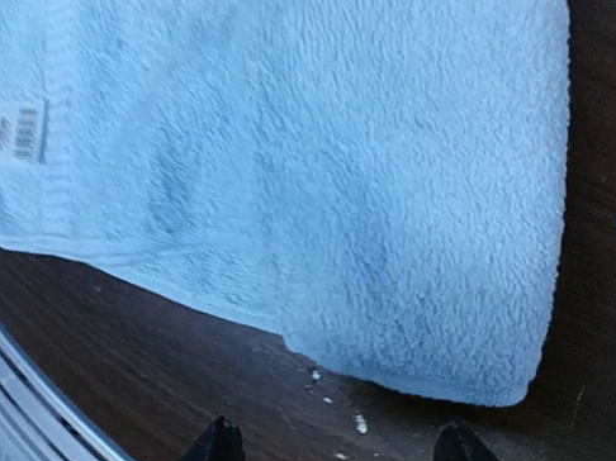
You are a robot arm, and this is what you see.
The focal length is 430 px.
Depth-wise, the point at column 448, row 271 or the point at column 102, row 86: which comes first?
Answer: The point at column 448, row 271.
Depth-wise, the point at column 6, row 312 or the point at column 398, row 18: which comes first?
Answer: The point at column 398, row 18.
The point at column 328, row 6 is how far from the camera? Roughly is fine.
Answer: About 9 cm.
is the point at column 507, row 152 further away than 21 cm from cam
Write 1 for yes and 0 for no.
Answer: 0
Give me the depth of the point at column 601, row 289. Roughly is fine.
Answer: About 10 cm.
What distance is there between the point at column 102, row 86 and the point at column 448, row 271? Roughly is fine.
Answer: About 14 cm.
